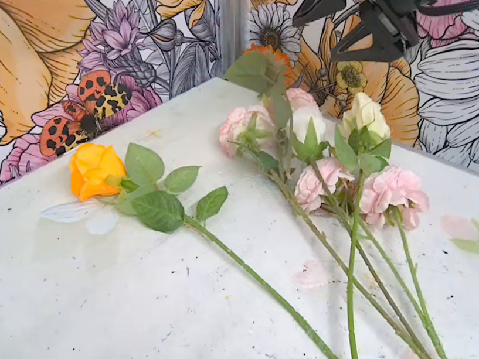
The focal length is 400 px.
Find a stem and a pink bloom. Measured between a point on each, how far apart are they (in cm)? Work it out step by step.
Stem: pixel (192, 223), depth ~ 42.9 cm
Pink bloom: pixel (391, 186), depth ~ 43.6 cm
Gap in the image plane ~ 22.1 cm
Depth gap = 43.6 - 42.9 = 0.7 cm
Straight-line distance = sqrt(gap in the image plane**2 + depth gap**2) = sqrt(22.1**2 + 0.7**2) = 22.1 cm
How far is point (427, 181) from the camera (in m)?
0.539
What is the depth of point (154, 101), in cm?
66.9
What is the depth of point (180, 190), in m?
0.448
